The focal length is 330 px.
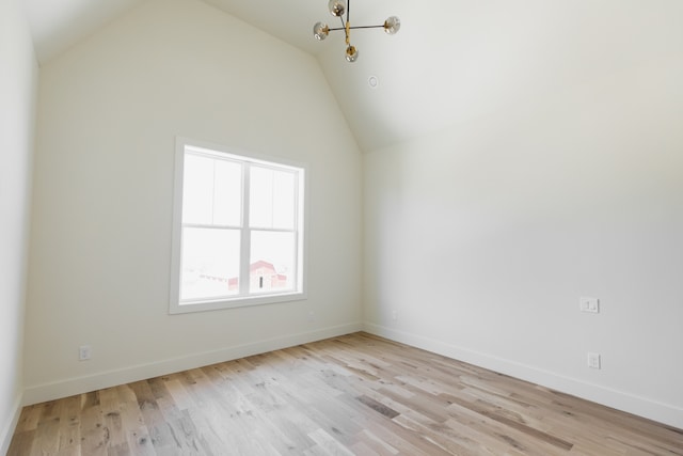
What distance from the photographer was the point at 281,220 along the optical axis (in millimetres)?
4301

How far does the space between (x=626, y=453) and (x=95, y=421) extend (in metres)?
3.53

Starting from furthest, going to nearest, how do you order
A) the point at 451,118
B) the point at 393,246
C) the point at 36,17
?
the point at 393,246 → the point at 451,118 → the point at 36,17

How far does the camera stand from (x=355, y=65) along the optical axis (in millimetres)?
4117

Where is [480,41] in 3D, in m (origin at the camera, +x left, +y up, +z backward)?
(-1.31, 1.76, -3.08)

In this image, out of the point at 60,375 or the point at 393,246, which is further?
the point at 393,246

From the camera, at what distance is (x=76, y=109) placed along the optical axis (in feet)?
9.20

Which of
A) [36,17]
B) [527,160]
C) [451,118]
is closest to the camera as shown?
[36,17]

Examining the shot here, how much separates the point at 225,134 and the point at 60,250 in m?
1.86

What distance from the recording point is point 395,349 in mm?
4035

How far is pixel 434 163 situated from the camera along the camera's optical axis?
160 inches

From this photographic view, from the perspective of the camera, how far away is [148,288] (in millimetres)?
3109

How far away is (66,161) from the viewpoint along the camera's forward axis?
275 cm

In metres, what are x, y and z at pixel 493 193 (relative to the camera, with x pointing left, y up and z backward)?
(-1.61, 0.36, -3.48)

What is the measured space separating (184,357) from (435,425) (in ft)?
8.04

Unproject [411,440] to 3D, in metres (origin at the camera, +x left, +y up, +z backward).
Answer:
(-0.45, -1.38, -2.13)

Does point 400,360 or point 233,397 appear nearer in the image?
point 233,397

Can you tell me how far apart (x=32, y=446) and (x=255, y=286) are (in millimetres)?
2230

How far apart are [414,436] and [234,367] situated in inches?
78.3

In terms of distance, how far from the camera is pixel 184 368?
328 centimetres

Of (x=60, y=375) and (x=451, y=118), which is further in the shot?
(x=451, y=118)

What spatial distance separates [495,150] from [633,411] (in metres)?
2.51

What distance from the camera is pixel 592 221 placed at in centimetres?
279
